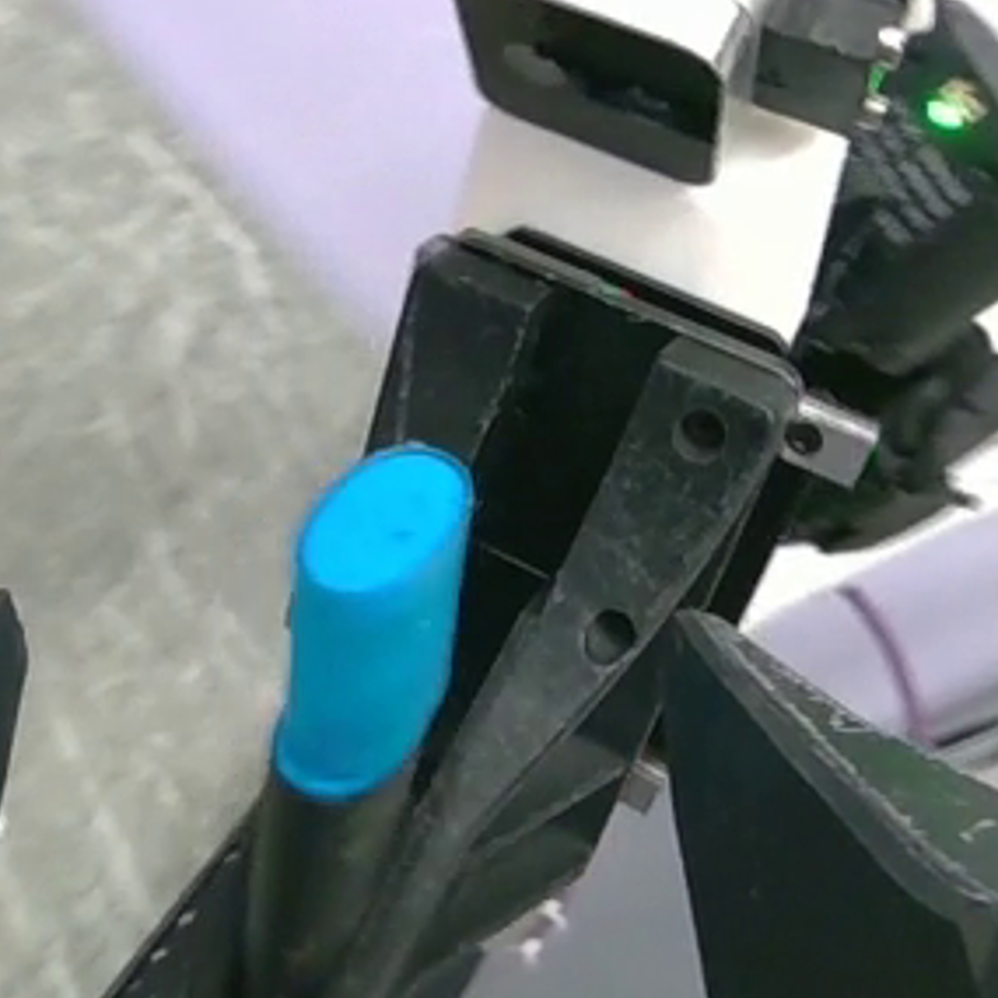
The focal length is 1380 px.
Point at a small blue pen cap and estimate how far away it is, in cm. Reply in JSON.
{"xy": [383, 537], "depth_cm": 14.7}
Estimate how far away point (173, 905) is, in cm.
54.1
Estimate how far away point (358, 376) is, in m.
0.830
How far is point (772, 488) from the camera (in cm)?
22.3
